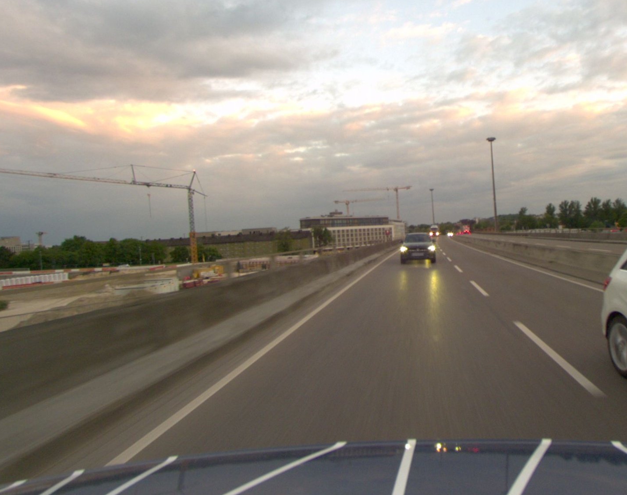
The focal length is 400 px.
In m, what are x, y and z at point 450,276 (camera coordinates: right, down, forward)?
(5.12, 1.13, 14.30)

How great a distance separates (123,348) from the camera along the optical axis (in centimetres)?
519

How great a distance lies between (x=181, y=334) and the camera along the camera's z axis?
20.4ft

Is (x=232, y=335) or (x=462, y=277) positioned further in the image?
(x=462, y=277)

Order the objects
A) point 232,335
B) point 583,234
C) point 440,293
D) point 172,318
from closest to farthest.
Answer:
point 172,318
point 232,335
point 440,293
point 583,234

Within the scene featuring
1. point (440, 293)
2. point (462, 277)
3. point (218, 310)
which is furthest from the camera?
point (462, 277)

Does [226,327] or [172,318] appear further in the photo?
[226,327]

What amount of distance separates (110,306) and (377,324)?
24.0 meters

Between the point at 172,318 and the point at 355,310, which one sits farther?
the point at 355,310

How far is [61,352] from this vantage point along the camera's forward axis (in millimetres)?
4492

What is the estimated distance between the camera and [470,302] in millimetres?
8952

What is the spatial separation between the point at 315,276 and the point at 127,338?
809 cm

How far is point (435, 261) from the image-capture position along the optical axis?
69.2 feet

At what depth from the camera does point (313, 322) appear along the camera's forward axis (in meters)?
8.18

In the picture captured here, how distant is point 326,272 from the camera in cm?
1447

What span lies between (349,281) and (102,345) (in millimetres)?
10410

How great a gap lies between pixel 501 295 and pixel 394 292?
3.06 metres

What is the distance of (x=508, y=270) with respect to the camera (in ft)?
50.3

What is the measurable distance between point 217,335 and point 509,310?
562 cm

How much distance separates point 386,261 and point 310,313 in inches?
583

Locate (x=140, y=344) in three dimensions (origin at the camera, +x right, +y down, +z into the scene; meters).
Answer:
(-1.96, 1.15, 5.41)

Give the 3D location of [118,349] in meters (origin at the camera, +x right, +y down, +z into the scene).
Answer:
(-2.07, 1.13, 5.12)

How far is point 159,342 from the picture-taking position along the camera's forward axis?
5.75 meters
